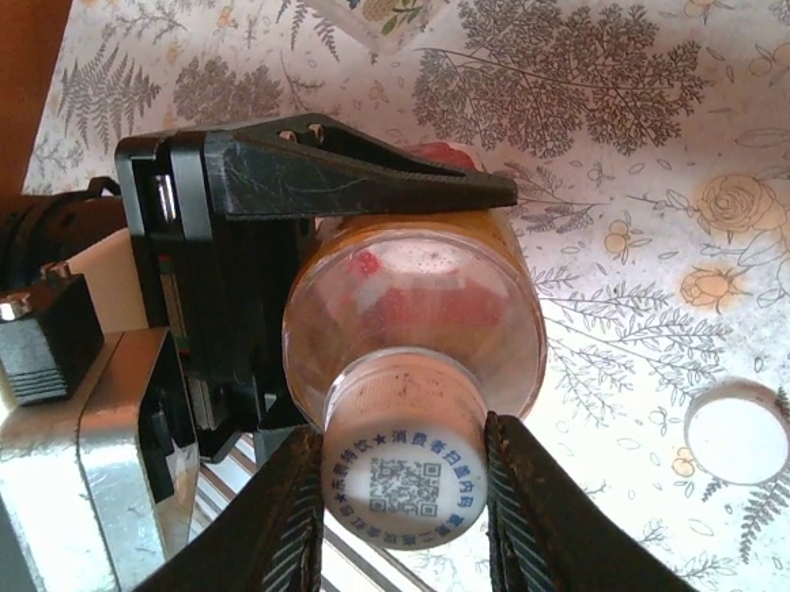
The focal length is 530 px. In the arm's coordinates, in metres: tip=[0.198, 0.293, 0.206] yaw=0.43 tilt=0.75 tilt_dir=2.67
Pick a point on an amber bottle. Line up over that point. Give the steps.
Amber bottle: at (416, 306)
Going straight down, the gripper lands at: (402, 447)
Gap right in the picture ≈ -0.007 m, after correcting for the viewing angle (in raw pixels, the point is right of the landing spot)
Gap up in the picture ≈ 0.026 m
Picture right, in the arm's axes = (cos(yaw), sin(yaw)) = (cos(0.43), sin(0.43)) = (0.909, 0.417)
Picture up, in the arm's axes = (-sin(yaw), cos(yaw)) = (-0.417, 0.909)
Move = gap right * picture right + gap up * picture up = -0.007 * (0.909, 0.417) + 0.026 * (-0.417, 0.909) = (-0.017, 0.021) m
New position = tip + move = (0.198, 0.293) + (-0.017, 0.021) = (0.181, 0.314) m
Distance to move = sqrt((-0.017)^2 + 0.021^2) = 0.027 m
Already lined up (within 0.02 m)? 0.027 >= 0.02, so no
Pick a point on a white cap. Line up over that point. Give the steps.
White cap: at (403, 477)
Going straight down, the gripper lands at: (402, 447)
Gap right in the picture ≈ 0.003 m
Gap up in the picture ≈ -0.003 m
Picture right, in the arm's axes = (cos(yaw), sin(yaw)) = (cos(0.43), sin(0.43)) = (0.909, 0.417)
Picture up, in the arm's axes = (-sin(yaw), cos(yaw)) = (-0.417, 0.909)
Move = gap right * picture right + gap up * picture up = 0.003 * (0.909, 0.417) + (-0.003) * (-0.417, 0.909) = (0.004, -0.001) m
New position = tip + move = (0.198, 0.293) + (0.004, -0.001) = (0.202, 0.292) m
Distance to move = sqrt(0.004^2 + (-0.001)^2) = 0.004 m
Already lined up (within 0.02 m)? 0.004 < 0.02, so yes
